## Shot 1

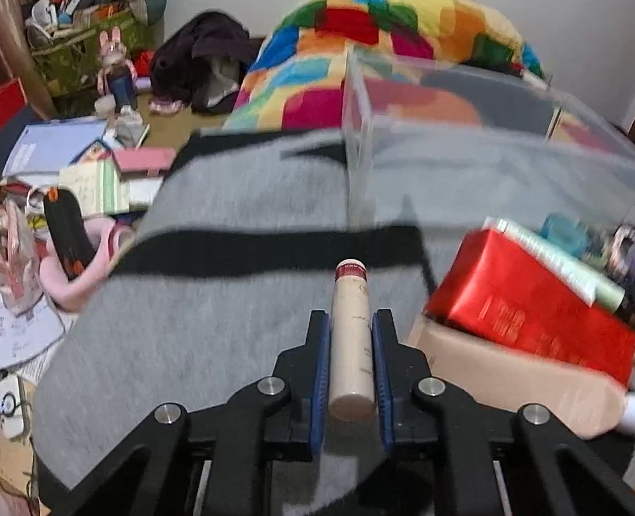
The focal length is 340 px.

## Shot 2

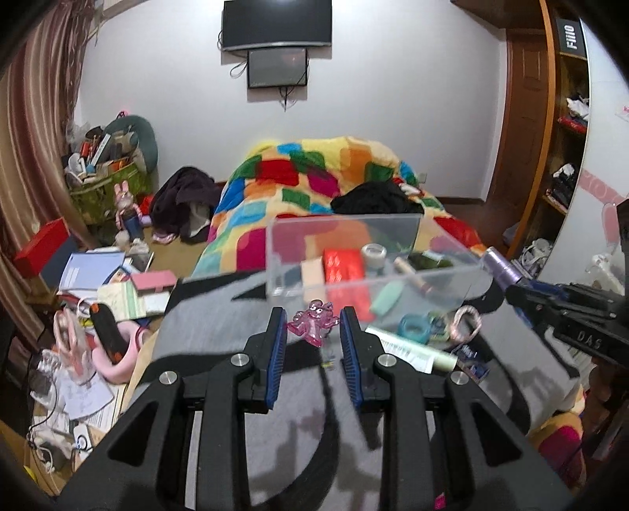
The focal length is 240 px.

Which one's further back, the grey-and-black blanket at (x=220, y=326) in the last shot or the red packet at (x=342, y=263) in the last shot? the red packet
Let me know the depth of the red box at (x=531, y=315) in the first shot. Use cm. 13.6 cm
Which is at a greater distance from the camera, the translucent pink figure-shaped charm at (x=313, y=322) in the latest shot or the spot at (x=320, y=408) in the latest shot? the spot at (x=320, y=408) in the latest shot
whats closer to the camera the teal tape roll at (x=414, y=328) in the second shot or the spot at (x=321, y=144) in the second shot the teal tape roll at (x=414, y=328) in the second shot
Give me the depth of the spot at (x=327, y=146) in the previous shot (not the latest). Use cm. 27.4 cm
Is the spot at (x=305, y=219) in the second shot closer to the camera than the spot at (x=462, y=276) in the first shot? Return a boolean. false
